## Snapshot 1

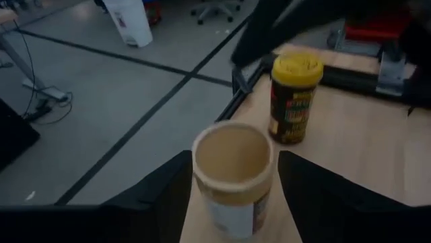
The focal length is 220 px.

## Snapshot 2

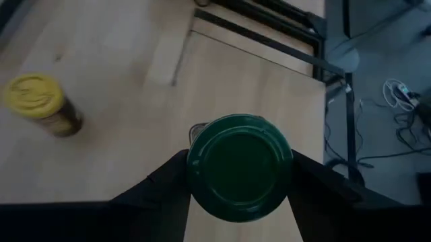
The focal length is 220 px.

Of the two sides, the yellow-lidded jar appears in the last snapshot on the left.
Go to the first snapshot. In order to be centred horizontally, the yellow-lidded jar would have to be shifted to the left.
